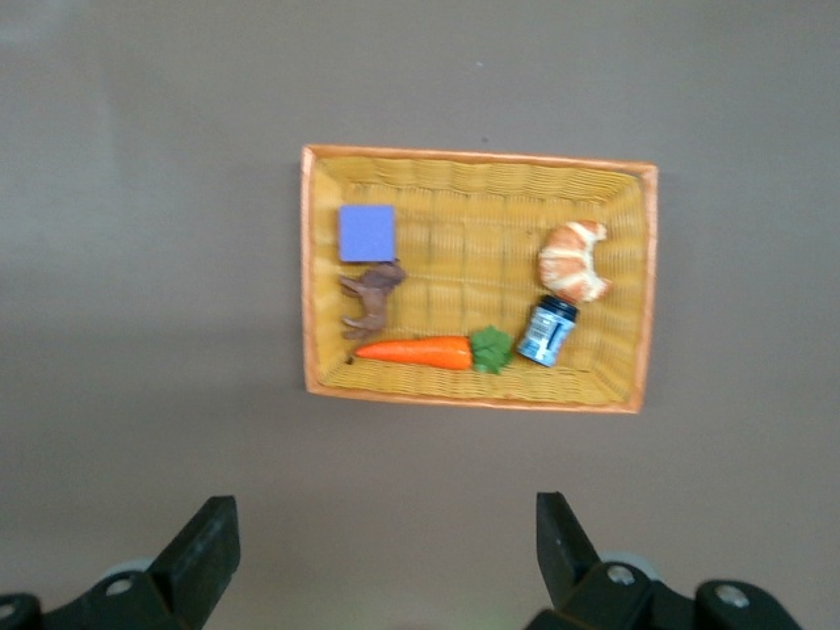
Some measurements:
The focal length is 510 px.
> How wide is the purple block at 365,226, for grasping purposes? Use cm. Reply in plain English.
In reality, the purple block at 365,226 is 6.1 cm wide.
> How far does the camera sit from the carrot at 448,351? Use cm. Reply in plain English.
The distance from the camera to the carrot at 448,351 is 61.3 cm.
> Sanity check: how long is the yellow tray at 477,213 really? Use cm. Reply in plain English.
Based on the photo, the length of the yellow tray at 477,213 is estimated at 39.7 cm.
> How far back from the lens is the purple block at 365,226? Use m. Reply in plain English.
The camera is separated from the purple block at 365,226 by 0.559 m.
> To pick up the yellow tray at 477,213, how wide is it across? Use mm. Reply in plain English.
The span of the yellow tray at 477,213 from edge to edge is 283 mm.
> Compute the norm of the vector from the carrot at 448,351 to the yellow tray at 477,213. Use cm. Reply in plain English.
The segment joining the carrot at 448,351 and the yellow tray at 477,213 has a length of 17.1 cm.
